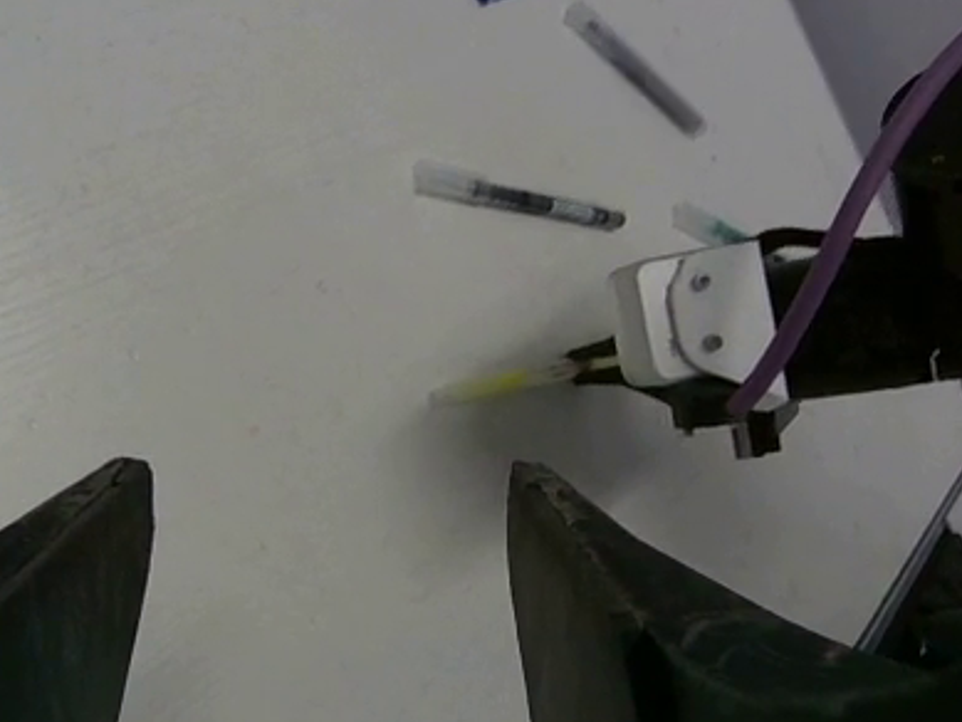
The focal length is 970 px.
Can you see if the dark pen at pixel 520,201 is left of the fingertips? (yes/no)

no

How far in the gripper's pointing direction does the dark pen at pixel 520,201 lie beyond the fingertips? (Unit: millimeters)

Around 286 mm forward.

